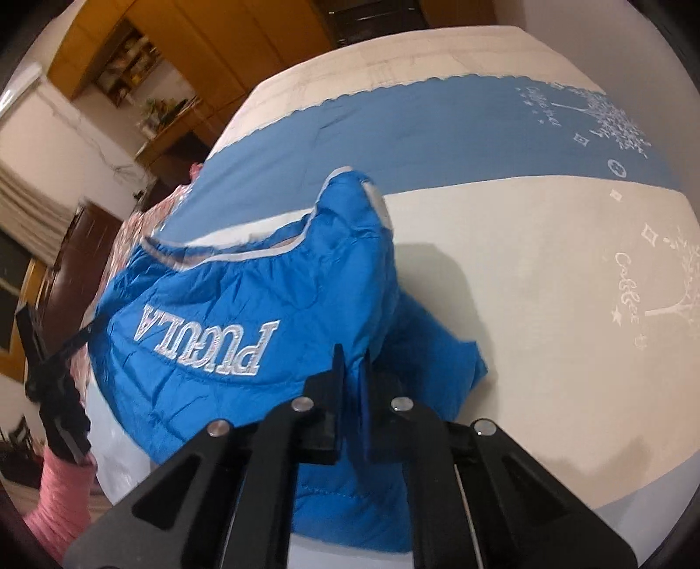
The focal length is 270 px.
The depth of pixel (423, 123) is 31.4 cm.
Between pixel (294, 216) and pixel (548, 289), the one that lies farther from the camera is pixel (294, 216).
Pixel (418, 211) appears at a camera distance of 26.0 cm.
Pixel (294, 216) and pixel (189, 103) sit about 257.2 cm from each other.
From the lens, pixel (229, 231) is about 37.3 cm away.
